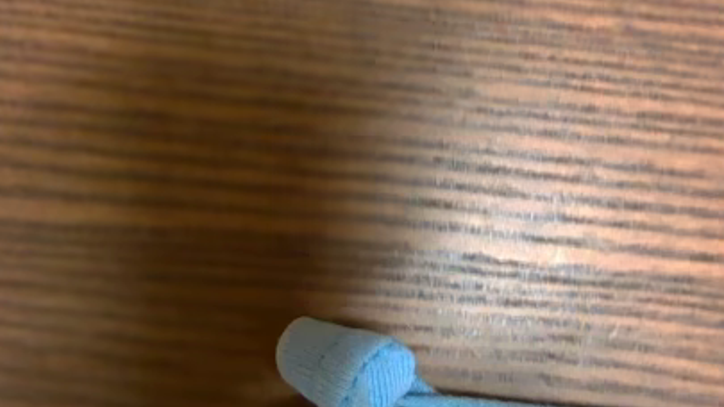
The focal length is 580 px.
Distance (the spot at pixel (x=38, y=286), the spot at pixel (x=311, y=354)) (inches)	1.9
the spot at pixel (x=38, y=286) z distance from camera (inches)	3.9
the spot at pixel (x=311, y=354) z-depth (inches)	3.8
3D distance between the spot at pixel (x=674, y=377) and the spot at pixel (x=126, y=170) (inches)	4.0
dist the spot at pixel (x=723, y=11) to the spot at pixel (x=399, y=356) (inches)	3.3
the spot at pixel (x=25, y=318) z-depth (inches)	3.9
